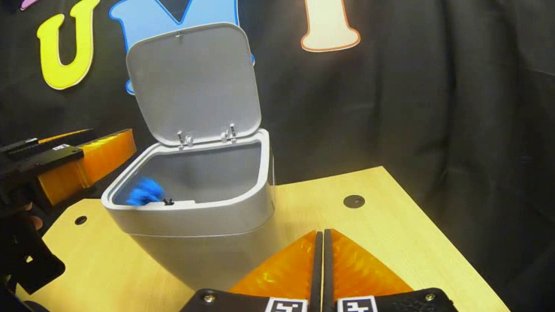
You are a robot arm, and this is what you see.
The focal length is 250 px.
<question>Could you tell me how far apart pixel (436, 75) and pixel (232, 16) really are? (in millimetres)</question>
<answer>~628 mm</answer>
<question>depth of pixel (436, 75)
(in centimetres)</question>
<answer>Close to 58.4 cm.</answer>
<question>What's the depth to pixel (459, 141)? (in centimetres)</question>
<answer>Depth: 61.0 cm.</answer>
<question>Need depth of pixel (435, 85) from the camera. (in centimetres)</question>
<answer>Around 60.0 cm.</answer>
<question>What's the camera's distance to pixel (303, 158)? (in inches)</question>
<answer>Looks like 27.3 in.</answer>
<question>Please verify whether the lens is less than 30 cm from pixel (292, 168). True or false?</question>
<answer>false</answer>
